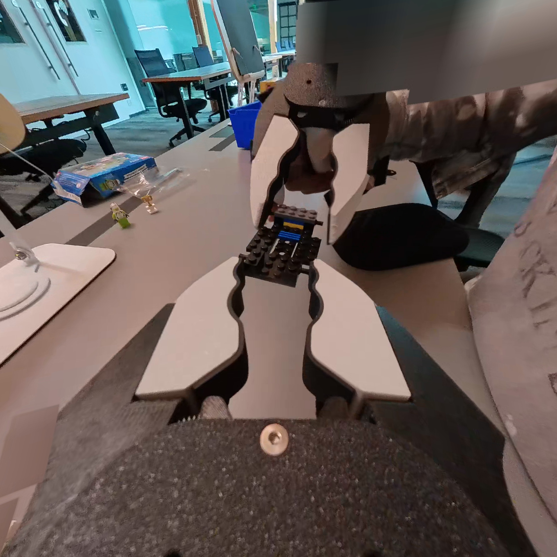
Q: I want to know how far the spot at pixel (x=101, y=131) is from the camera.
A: 1907 mm.
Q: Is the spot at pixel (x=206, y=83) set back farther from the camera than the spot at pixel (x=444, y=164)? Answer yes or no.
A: Yes.
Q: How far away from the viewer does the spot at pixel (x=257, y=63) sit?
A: 1012 mm.
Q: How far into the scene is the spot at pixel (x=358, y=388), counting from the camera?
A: 63 mm.
